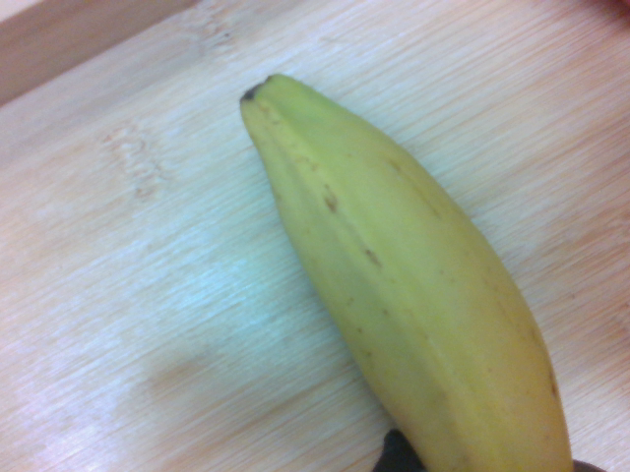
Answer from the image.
How much distance separates the camera from the spot at pixel (99, 452)?
[1] 94 mm
[2] 141 mm
[3] 63 mm
-> [2] 141 mm
Where along the depth axis is the spot at pixel (156, 450), counting from the camera?
[1] 64 mm
[2] 141 mm
-> [2] 141 mm
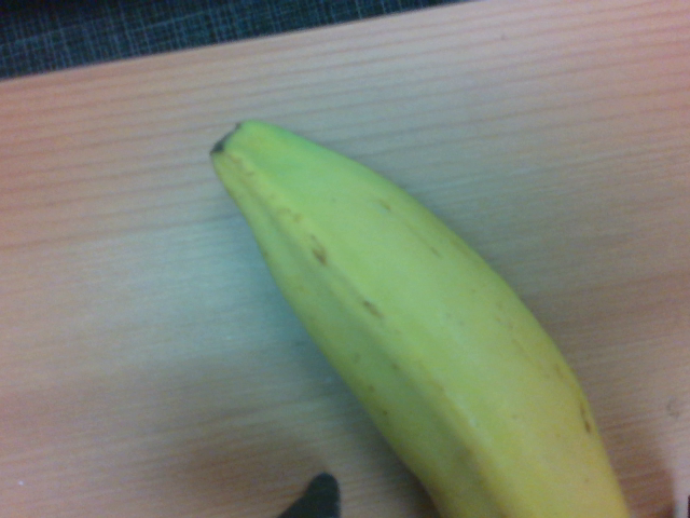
How much distance separates the camera from the spot at pixel (226, 71)?
[1] 158 mm
[2] 108 mm
-> [1] 158 mm
Where along the depth axis is the spot at pixel (535, 413), counting from the camera?
[1] 117 mm
[2] 75 mm
-> [1] 117 mm
